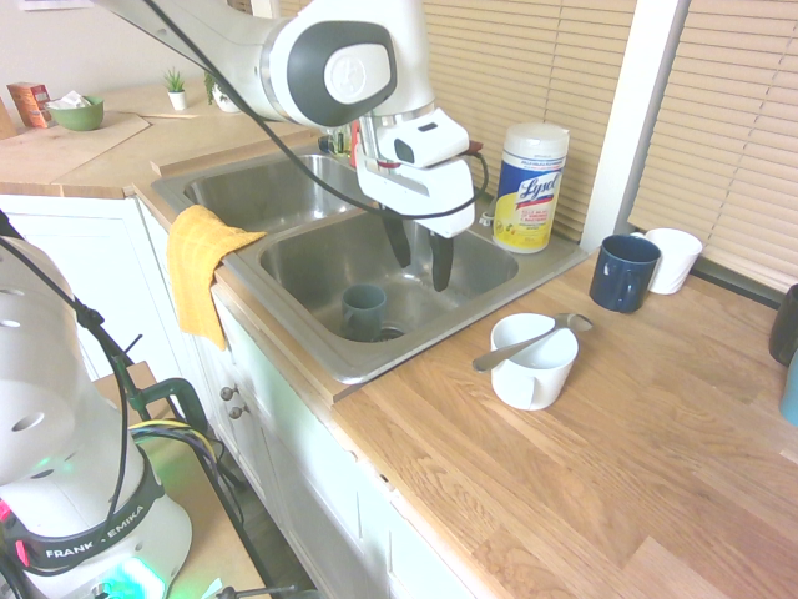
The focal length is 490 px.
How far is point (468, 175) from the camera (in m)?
0.506
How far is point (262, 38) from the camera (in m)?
0.450
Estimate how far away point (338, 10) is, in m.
0.424
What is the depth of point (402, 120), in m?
0.502
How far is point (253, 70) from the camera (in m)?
0.457
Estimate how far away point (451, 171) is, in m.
0.497
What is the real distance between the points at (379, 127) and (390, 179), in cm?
8.0
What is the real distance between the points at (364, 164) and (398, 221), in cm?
8.5
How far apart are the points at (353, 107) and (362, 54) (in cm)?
4.4
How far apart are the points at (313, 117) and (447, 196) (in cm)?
15.1
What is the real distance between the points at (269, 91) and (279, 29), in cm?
5.3
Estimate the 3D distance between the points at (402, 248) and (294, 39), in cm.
31.3
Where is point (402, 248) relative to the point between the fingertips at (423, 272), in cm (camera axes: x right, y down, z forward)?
-2.8, -3.3, 1.6
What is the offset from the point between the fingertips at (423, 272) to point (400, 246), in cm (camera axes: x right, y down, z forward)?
-3.0, -3.6, 1.3
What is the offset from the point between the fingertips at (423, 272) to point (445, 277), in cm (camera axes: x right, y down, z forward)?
2.6, 0.9, -4.2
